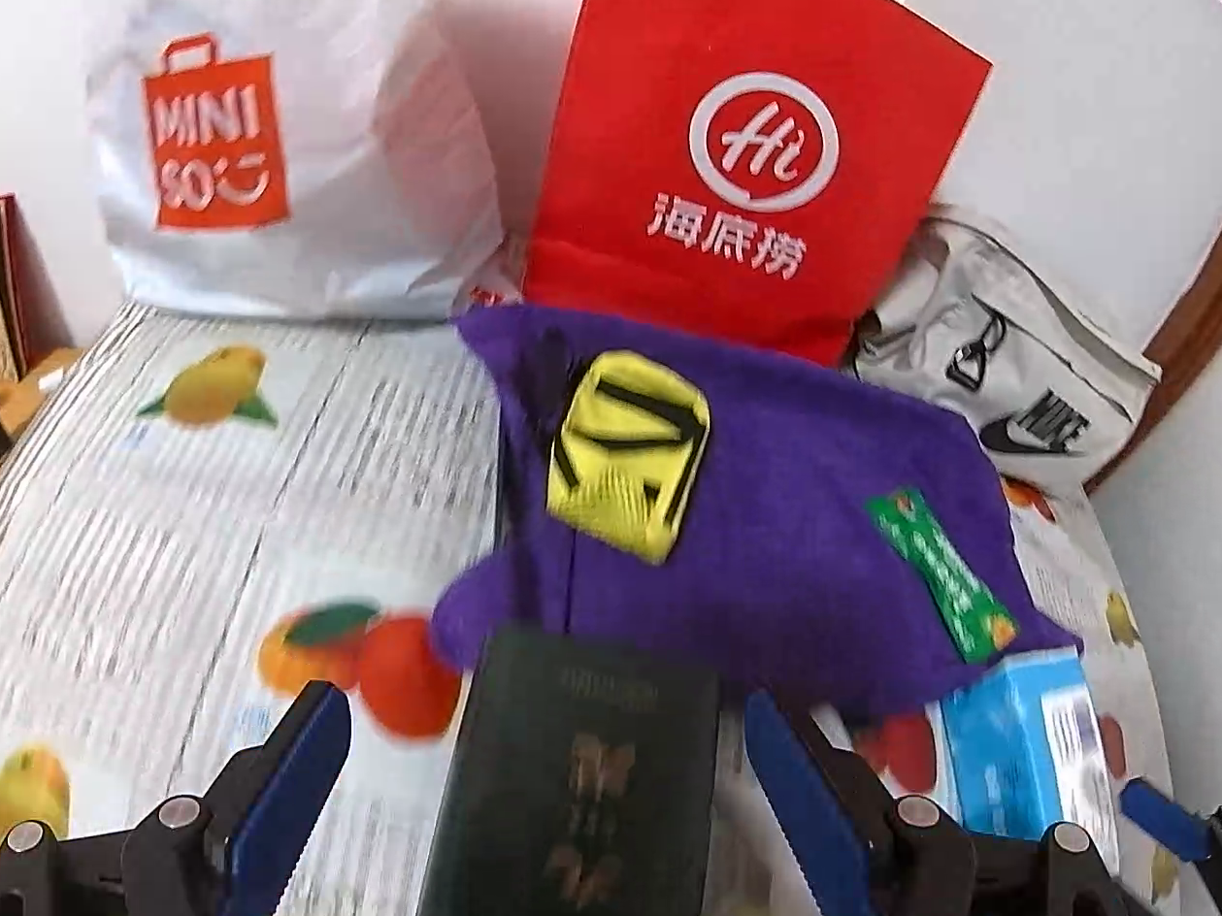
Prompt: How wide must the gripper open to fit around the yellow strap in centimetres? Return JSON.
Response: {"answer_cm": 7.2}

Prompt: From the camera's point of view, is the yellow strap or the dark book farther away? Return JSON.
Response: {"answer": "yellow strap"}

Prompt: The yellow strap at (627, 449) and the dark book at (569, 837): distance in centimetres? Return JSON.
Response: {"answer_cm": 18.6}

